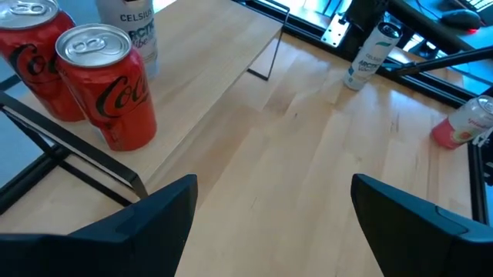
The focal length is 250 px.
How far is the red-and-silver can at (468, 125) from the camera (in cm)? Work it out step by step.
Physical span ≈ 6.4 cm
Opposite edges: (457, 110), (475, 135)
Apparent span = √((475 - 457)² + (135 - 110)²) = 31 px
Distance from the camera = focal length · physical span / apparent span = 250 · 6.4 / 31 = 51.6 cm
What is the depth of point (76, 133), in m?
0.28
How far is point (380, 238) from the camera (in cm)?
8.5
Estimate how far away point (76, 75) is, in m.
0.20
